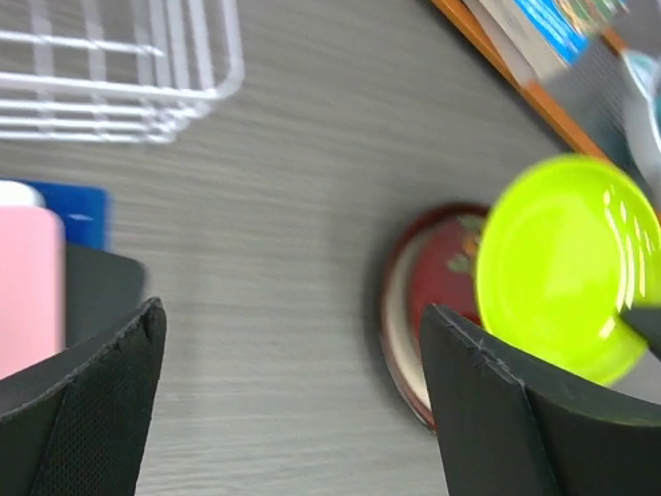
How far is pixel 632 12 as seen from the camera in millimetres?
675

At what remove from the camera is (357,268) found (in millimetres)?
409

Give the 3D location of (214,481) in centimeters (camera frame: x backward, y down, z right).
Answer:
(-32.4, 14.6, -7.2)

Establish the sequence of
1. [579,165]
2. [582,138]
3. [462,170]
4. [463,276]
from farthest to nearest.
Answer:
[582,138]
[462,170]
[463,276]
[579,165]

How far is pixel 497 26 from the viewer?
492 millimetres

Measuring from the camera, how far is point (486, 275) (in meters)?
0.317

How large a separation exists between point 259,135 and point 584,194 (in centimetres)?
22.9

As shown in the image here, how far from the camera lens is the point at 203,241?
356 millimetres

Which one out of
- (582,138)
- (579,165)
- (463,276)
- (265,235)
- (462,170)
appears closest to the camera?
(579,165)

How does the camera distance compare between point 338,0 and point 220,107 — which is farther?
point 338,0

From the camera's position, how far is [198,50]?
1.266 feet

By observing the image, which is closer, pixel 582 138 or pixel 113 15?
pixel 113 15

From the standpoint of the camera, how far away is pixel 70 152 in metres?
0.326

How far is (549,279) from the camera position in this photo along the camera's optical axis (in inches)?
13.55

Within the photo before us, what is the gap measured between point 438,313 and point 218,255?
0.246 m

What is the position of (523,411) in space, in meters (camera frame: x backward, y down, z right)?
(-0.085, 0.026, 0.031)

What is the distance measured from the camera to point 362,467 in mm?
375

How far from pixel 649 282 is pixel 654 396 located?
254 mm

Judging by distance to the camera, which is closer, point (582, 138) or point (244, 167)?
point (244, 167)

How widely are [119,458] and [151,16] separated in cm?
34.9

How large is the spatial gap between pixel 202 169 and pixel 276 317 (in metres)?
0.116

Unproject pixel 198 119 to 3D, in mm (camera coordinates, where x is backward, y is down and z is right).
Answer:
(-373, -92, -94)

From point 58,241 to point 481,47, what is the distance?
0.413 m
